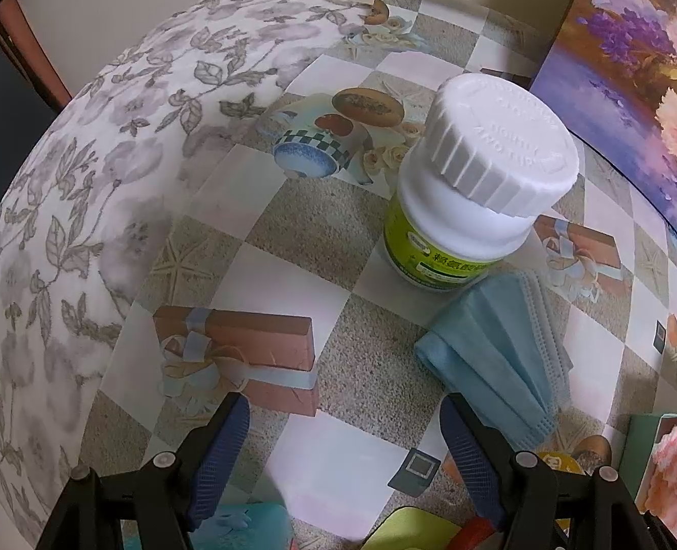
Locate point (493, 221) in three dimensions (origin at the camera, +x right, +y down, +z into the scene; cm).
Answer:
(4.9, -1.8, 9.1)

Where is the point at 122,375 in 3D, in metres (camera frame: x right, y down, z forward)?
(-0.130, 0.055, 0.147)

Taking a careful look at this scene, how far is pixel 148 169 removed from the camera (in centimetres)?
19.2

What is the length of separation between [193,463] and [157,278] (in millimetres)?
130

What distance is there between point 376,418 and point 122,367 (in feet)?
0.495

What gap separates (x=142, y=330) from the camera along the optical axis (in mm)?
156

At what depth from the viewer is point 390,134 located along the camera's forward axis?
199 mm

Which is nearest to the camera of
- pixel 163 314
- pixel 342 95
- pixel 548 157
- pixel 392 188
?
pixel 548 157

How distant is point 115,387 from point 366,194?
19.3 cm

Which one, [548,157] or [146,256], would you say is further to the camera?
[146,256]

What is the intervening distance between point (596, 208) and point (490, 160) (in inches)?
8.30

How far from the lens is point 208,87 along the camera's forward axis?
0.221 meters

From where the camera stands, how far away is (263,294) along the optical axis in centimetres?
16.3

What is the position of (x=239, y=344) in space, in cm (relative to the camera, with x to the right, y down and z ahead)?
(-5.2, 3.6, 15.5)

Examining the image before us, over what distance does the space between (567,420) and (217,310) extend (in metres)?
0.222

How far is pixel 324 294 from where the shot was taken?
0.536 feet

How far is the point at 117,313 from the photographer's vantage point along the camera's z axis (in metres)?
0.159

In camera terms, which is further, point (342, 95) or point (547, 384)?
point (342, 95)

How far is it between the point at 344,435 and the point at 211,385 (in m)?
0.074

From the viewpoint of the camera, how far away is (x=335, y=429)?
0.465ft

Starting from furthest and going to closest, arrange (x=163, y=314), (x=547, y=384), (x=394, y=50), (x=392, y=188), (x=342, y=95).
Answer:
(x=394, y=50) > (x=342, y=95) > (x=392, y=188) > (x=163, y=314) > (x=547, y=384)

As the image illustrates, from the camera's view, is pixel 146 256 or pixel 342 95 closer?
pixel 146 256

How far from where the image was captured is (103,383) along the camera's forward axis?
5.71 inches
